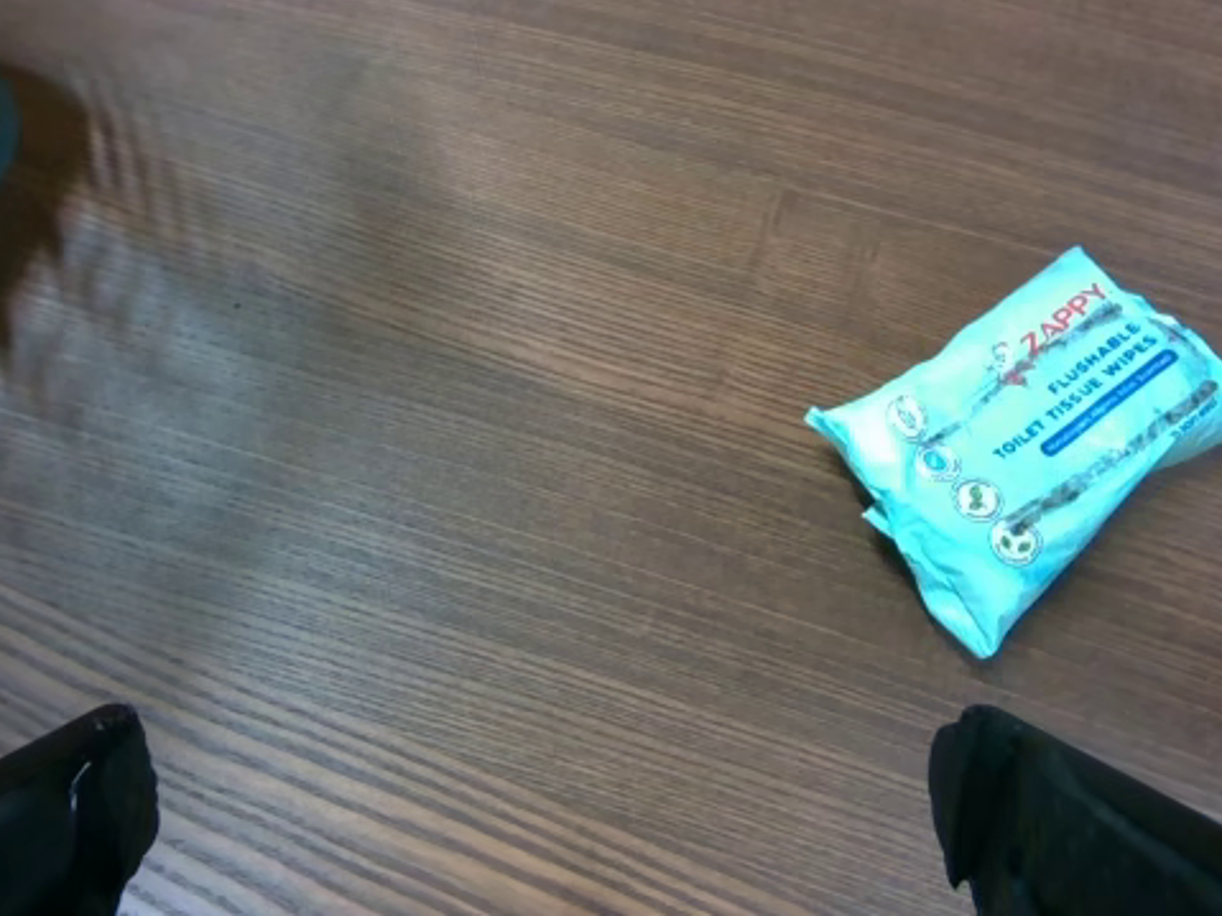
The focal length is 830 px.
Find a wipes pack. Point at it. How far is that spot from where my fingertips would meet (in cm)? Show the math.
Where the fingertips would meet: at (546, 752), depth ~ 9.5 cm
Wipes pack: at (1072, 394), depth ~ 24.2 cm
Ahead = object depth - fingertip depth = 24.2 - 9.5 = 14.7 cm
Right of the fingertips ~ 15.4 cm
Down from the fingertips ~ -5.3 cm
Total distance = sqrt(ahead**2 + right**2 + down**2) = sqrt(14.7**2 + 15.4**2 + (-5.3)**2) = 21.9 cm
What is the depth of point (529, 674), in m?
0.249
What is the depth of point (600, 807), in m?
0.238
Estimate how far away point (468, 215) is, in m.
0.298
